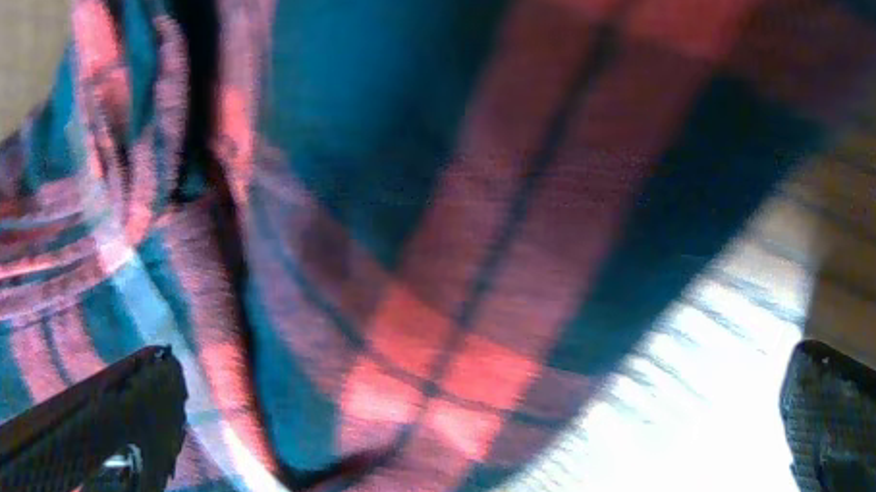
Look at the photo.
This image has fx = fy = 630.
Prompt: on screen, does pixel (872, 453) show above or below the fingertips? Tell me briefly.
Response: Pixel (872, 453) appears below the fingertips in the photo.

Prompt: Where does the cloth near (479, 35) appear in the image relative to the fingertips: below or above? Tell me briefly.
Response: The cloth near (479, 35) appears above the fingertips in the image.

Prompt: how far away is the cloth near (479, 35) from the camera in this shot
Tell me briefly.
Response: Approximately 10.2 cm.

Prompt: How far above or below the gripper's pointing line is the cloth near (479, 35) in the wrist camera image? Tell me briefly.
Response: 4.5 cm up in the tool frame.

